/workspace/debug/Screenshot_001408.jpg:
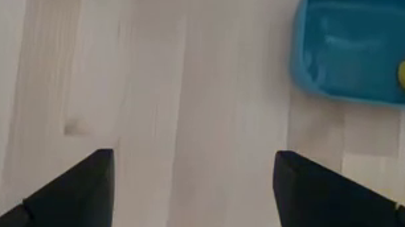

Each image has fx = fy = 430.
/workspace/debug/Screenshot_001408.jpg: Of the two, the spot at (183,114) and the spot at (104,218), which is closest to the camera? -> The spot at (104,218)
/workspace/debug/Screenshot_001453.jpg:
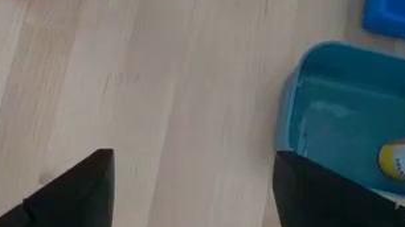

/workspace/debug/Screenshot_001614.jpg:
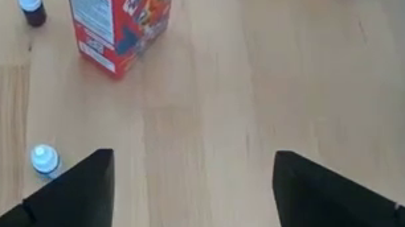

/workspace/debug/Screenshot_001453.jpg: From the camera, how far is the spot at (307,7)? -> 40 cm
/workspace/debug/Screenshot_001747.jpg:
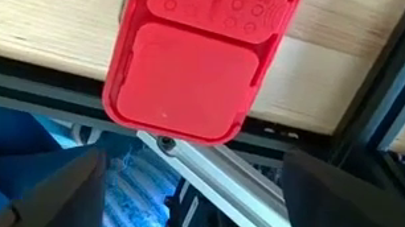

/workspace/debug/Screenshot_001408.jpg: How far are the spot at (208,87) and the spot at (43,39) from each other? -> 15 cm
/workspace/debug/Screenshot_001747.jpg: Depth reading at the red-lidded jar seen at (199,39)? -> 13 cm
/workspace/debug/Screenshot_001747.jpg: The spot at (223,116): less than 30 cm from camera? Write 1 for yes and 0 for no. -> 1
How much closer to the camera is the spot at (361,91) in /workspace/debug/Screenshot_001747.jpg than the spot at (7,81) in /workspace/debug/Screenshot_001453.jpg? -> 11 cm
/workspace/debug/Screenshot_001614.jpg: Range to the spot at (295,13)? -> 41 cm
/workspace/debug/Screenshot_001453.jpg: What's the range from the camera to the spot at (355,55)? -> 34 cm
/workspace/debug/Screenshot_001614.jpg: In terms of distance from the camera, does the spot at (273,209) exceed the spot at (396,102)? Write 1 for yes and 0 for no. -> 0
